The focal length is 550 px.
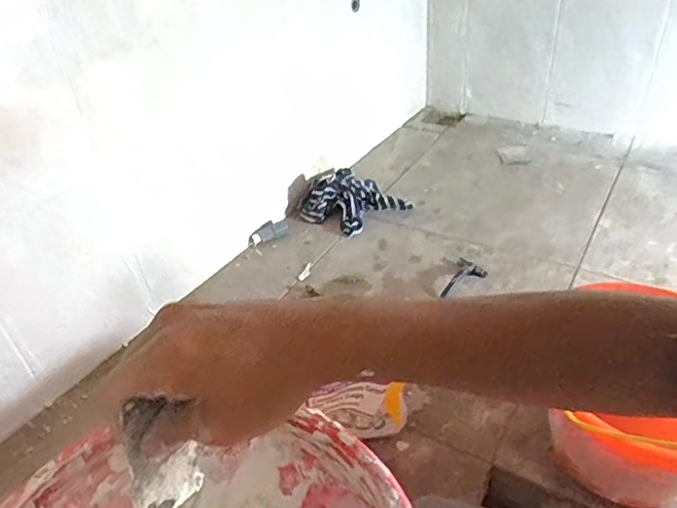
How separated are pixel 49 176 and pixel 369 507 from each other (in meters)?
0.761

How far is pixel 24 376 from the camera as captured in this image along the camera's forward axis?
2.969 ft

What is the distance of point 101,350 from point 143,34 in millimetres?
569

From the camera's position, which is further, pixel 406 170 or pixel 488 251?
pixel 406 170

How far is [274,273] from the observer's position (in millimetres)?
1196

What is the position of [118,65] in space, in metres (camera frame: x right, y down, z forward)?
(-0.368, -0.315, 0.920)

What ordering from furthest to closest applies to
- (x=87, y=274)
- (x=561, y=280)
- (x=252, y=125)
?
1. (x=252, y=125)
2. (x=561, y=280)
3. (x=87, y=274)

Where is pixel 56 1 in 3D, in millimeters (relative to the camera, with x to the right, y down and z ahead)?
(-408, -365, 793)

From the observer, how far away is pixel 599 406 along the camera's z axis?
1.318 ft

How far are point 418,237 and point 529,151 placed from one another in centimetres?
52.6

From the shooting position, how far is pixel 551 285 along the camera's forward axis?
1.107 m

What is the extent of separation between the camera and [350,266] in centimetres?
118.6

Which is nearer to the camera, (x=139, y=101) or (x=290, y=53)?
(x=139, y=101)

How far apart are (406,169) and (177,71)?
64.2 centimetres

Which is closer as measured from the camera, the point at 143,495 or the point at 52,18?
the point at 143,495

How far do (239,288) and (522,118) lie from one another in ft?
3.385

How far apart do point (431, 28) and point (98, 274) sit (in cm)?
120.1

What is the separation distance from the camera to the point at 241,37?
1.190m

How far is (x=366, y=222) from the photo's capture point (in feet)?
4.303

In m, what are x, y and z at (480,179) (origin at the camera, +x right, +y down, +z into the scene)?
(0.368, -0.194, 1.452)

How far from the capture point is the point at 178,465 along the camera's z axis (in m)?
0.337

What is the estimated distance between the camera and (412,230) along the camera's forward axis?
49.91 inches

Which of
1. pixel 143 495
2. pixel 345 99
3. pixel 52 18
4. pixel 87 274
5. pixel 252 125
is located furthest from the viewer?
pixel 345 99
